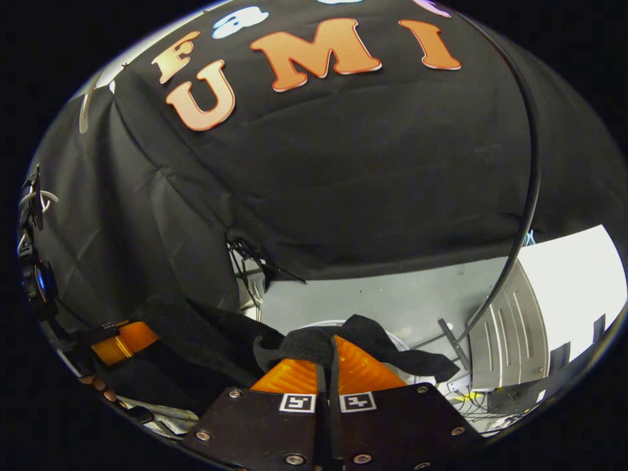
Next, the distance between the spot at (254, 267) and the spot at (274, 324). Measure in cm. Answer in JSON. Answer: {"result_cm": 40.2}
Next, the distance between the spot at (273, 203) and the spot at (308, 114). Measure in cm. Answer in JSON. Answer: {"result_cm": 44.4}
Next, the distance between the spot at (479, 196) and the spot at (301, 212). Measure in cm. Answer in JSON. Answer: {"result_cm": 81.6}
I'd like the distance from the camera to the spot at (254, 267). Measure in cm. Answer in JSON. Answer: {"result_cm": 119.5}
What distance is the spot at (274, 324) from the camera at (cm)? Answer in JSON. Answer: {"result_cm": 106.3}
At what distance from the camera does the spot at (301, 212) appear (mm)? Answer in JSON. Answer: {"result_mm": 895}
